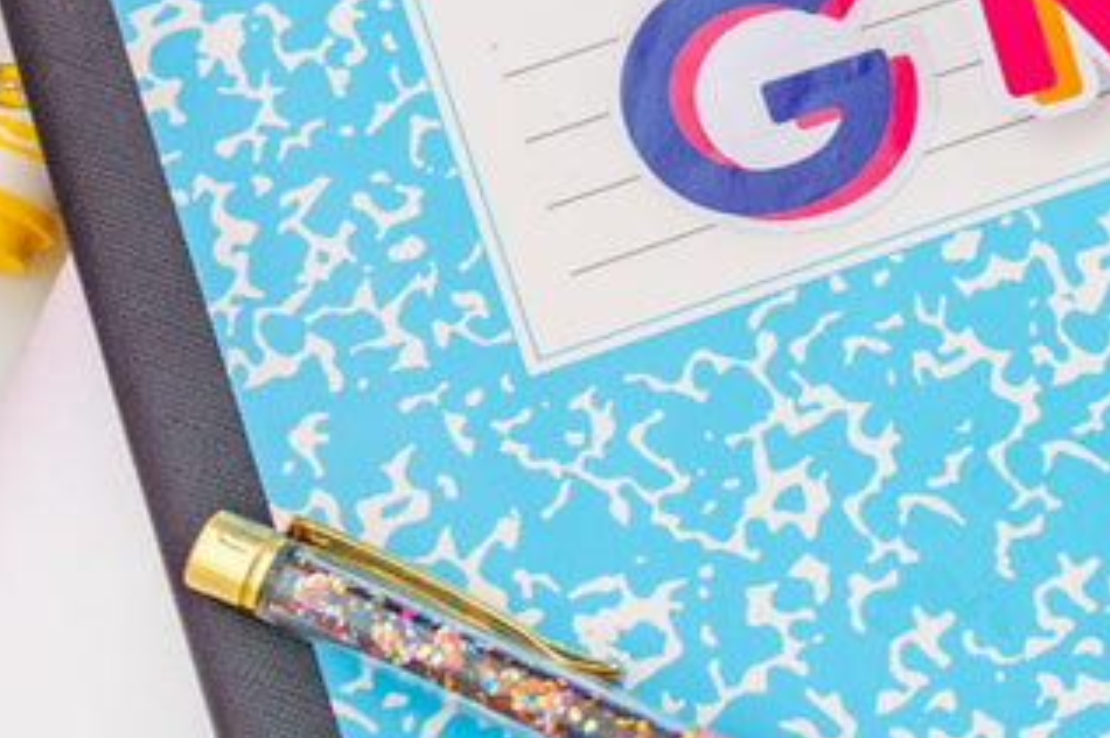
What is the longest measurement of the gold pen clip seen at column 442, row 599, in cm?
4.1

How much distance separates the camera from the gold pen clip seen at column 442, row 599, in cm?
47.3

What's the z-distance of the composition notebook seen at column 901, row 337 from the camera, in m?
0.490

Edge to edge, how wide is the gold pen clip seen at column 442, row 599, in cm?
0.4

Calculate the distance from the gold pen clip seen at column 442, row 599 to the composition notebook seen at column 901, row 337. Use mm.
61

